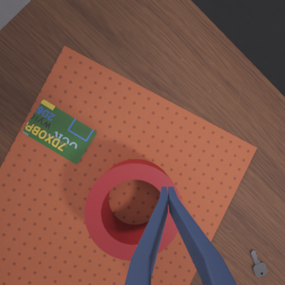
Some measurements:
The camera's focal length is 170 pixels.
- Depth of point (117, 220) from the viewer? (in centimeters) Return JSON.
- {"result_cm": 24}
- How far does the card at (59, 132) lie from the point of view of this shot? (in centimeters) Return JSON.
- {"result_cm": 24}
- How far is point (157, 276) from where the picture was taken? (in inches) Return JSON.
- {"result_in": 10}
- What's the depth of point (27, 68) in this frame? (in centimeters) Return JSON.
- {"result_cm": 25}
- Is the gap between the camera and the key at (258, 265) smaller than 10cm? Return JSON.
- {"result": false}
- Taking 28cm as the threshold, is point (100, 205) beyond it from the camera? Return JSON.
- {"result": false}
